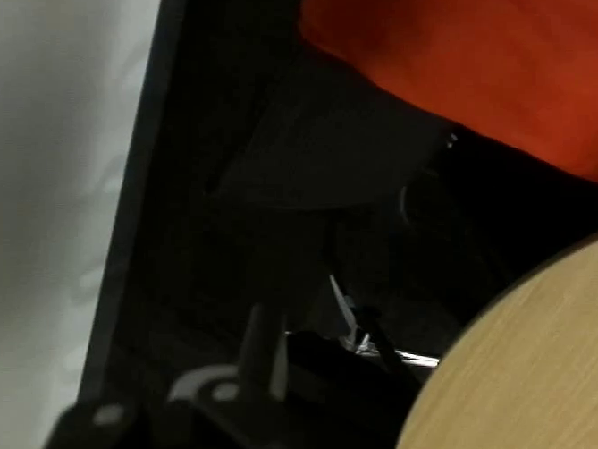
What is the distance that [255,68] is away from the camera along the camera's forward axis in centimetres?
157.7

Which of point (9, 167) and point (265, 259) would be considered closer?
point (9, 167)

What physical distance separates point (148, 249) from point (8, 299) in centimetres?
47.4

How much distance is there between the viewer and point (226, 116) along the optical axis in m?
1.652

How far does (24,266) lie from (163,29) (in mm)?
620

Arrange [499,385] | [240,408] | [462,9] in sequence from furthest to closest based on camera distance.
[499,385] → [462,9] → [240,408]

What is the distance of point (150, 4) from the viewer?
143.4 centimetres

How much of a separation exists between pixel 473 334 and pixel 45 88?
974 mm

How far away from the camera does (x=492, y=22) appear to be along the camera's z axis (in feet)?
1.958

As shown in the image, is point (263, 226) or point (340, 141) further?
point (263, 226)

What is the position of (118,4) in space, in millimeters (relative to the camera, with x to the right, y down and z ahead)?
(-355, -436, 1346)

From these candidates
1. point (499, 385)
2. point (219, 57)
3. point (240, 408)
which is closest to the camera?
point (240, 408)

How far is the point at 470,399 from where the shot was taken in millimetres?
705

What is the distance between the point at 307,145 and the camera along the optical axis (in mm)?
729

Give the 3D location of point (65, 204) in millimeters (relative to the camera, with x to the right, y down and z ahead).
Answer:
(-525, -44, 1521)

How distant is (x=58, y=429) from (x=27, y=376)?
1796 millimetres

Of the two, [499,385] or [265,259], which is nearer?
[499,385]

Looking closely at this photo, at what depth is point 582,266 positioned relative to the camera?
0.615 meters

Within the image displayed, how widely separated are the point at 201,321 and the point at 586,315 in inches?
55.37

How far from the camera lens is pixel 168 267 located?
189.8cm

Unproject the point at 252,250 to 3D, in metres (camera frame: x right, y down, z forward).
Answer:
(-0.122, 0.071, 1.747)

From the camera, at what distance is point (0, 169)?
1.286m

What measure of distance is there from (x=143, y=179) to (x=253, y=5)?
1.809 ft
